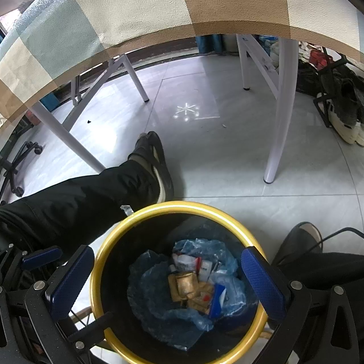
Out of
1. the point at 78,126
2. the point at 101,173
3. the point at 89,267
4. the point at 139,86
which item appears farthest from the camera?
the point at 78,126

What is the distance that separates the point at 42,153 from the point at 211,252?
1.33 meters

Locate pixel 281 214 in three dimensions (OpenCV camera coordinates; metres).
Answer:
(0.267, 0.080, 0.408)

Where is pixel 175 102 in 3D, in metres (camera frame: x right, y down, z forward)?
(-0.024, -0.376, 0.765)

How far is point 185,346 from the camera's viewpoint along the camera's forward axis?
0.18 metres

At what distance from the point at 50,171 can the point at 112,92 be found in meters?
0.67

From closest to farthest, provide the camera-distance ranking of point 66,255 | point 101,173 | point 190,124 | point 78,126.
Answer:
1. point 66,255
2. point 101,173
3. point 190,124
4. point 78,126

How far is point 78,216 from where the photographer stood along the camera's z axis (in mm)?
279

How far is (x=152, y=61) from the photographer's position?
1.17 m

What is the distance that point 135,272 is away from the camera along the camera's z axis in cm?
26.6

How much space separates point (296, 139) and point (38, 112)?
752 mm

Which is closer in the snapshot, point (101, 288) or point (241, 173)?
point (101, 288)

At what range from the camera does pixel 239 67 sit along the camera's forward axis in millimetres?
825

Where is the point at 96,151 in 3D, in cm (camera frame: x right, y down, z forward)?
(-39.5, -15.0, 74.3)

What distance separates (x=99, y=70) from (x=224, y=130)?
1.56m

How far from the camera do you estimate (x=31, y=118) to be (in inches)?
54.61

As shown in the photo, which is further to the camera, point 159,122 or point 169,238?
point 159,122

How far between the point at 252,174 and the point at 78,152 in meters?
0.50

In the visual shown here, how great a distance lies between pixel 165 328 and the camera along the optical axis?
0.718 feet

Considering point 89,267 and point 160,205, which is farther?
point 160,205

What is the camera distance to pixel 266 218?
0.41 metres

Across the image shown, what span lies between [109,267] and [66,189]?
7.05 inches

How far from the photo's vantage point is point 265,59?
27.0 centimetres
